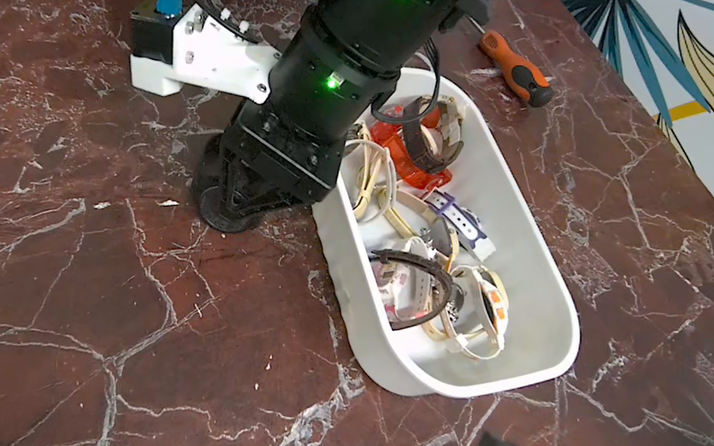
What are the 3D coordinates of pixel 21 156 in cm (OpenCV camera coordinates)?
(-24.0, -4.4, 32.5)

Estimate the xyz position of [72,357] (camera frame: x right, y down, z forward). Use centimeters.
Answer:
(-17.5, 7.9, 29.6)

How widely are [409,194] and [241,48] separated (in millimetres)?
217

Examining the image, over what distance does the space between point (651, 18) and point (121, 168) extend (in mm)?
719

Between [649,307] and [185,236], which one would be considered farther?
[649,307]

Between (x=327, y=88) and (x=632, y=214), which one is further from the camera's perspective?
(x=632, y=214)

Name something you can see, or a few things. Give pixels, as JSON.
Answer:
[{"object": "dark ring", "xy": [226, 221]}]

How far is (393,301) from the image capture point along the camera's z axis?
405 millimetres

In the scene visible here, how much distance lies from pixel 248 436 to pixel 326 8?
24.6cm

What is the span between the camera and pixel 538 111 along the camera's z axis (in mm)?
648

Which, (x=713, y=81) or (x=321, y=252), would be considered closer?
(x=321, y=252)

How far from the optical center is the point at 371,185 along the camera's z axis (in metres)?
0.438

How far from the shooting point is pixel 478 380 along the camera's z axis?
1.432ft

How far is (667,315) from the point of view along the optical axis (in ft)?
1.930

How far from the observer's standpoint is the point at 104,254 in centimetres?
33.0

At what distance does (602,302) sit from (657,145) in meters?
0.269

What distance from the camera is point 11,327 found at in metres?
0.283

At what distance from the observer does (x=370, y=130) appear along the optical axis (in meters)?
0.476
